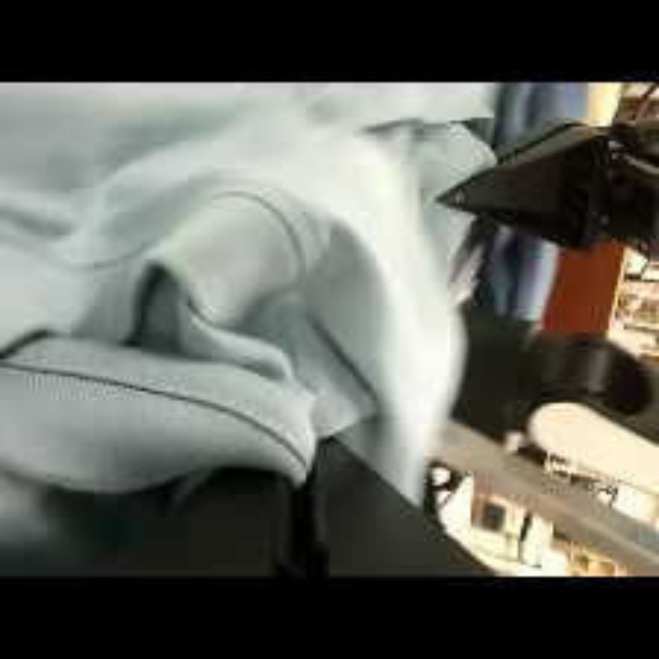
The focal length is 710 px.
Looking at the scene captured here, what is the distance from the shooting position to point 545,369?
0.51 metres

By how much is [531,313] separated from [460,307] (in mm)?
117

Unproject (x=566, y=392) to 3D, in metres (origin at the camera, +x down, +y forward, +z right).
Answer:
(0.036, 0.489, 0.179)

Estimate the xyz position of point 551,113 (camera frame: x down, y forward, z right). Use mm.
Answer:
(-204, 633, 219)

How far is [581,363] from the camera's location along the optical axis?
1.654 feet

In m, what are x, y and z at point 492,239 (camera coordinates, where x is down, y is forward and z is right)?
(-0.097, 0.674, 0.177)

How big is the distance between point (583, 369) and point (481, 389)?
0.244ft

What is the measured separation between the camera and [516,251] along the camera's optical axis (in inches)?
26.96

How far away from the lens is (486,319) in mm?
578

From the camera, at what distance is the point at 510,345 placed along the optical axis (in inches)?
21.24

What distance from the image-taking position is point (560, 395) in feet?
1.61

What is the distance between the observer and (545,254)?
0.68 meters

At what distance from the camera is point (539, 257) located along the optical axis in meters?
0.68

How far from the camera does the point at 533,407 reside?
0.50 m

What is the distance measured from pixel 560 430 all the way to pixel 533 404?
2.6cm
